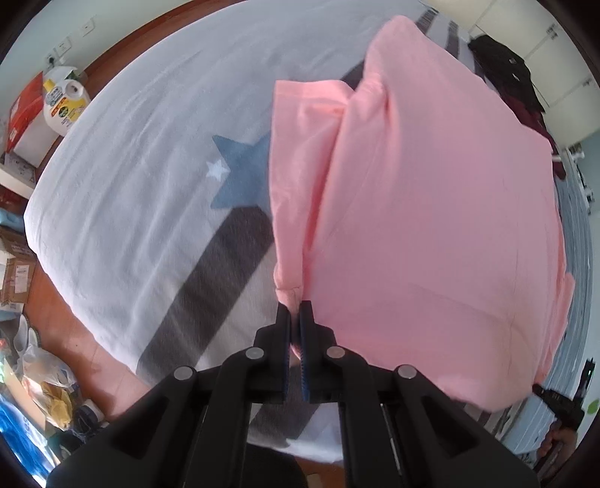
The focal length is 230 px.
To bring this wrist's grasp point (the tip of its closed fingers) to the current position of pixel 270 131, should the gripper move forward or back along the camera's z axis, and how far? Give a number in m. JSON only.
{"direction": "forward", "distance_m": 0.039}

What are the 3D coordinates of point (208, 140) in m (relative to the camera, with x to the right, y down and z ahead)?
(-0.069, -0.083, 0.159)

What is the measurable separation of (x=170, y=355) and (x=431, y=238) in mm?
206

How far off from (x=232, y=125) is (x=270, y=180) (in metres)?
0.063

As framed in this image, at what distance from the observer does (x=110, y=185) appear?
13.8cm

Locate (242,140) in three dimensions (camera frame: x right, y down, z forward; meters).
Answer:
(-0.043, -0.082, 0.164)

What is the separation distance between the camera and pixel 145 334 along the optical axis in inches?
4.99

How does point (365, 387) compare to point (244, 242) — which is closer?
point (365, 387)

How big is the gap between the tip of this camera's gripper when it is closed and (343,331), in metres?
0.034

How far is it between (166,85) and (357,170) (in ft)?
0.673

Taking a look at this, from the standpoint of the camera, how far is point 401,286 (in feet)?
0.483

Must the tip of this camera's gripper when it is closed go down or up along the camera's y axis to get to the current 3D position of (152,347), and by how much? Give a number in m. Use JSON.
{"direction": "down", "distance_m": 0.035}

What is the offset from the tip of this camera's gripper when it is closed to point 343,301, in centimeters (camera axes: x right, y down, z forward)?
(2.9, 0.0, 0.8)

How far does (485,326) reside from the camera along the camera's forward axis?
14.3 cm

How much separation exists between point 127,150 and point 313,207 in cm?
16.4

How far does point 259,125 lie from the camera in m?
0.169

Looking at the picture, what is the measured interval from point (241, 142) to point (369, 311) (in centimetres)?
15.4

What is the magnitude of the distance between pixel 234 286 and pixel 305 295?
0.047 m

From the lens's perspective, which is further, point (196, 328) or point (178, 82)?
point (178, 82)

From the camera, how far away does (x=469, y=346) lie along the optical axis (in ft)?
0.461

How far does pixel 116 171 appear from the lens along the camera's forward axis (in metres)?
0.141

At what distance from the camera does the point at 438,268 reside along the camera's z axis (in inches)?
5.93

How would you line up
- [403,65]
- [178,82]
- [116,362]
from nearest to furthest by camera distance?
[116,362], [178,82], [403,65]

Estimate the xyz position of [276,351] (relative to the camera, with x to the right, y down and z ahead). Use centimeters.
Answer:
(-0.7, 3.8, 7.8)

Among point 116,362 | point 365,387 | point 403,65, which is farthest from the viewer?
point 403,65

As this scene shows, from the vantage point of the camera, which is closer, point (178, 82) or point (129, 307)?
point (129, 307)

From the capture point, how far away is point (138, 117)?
15.1 cm
